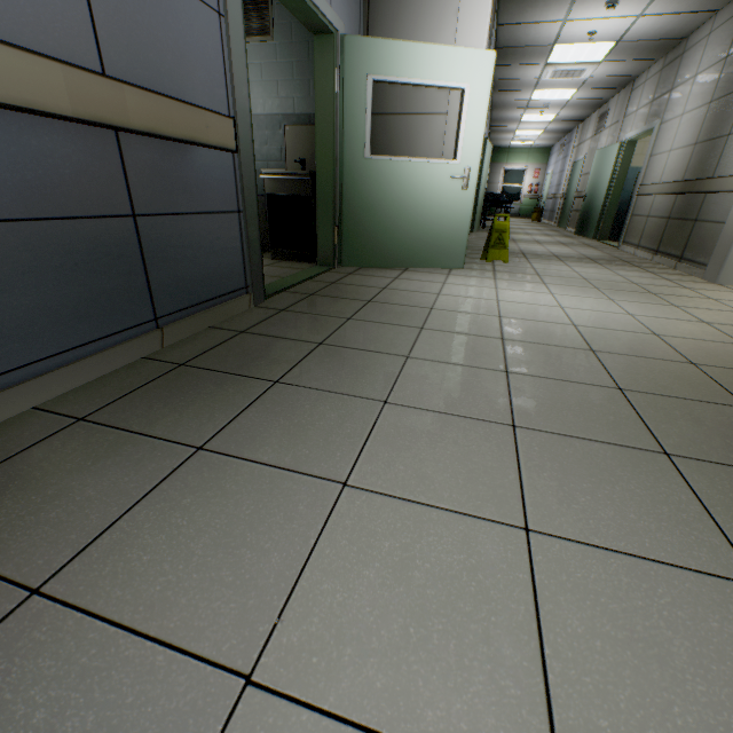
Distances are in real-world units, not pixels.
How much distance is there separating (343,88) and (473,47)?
143 cm

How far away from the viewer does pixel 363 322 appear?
96.3 inches

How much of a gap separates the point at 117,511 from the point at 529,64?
32.7 feet

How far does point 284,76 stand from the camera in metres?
4.21

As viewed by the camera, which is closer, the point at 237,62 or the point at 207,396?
the point at 207,396

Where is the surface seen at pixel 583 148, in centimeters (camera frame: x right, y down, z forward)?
(688, -692, 1162)

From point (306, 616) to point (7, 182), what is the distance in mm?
1608

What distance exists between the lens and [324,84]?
3445 mm

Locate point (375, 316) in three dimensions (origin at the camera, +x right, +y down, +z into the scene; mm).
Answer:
(60, -350, 2572)

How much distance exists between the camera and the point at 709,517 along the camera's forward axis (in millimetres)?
1014

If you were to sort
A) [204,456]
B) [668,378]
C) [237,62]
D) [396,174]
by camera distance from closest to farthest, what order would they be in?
1. [204,456]
2. [668,378]
3. [237,62]
4. [396,174]

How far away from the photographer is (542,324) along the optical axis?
2.56 m

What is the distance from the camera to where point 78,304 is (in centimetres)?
149

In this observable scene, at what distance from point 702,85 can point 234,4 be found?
22.1ft

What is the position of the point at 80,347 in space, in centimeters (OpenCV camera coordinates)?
(-119, -8, 153)

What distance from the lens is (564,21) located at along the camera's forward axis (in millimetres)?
5602

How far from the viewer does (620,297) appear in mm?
3439

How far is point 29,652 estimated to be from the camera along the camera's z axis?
0.66 m

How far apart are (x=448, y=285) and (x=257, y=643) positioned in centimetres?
334

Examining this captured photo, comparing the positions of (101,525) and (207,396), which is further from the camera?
(207,396)

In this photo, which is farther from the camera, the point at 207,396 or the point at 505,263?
the point at 505,263

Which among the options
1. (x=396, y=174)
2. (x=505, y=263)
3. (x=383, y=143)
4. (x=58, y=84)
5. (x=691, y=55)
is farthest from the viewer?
(x=691, y=55)

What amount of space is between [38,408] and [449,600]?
156 cm
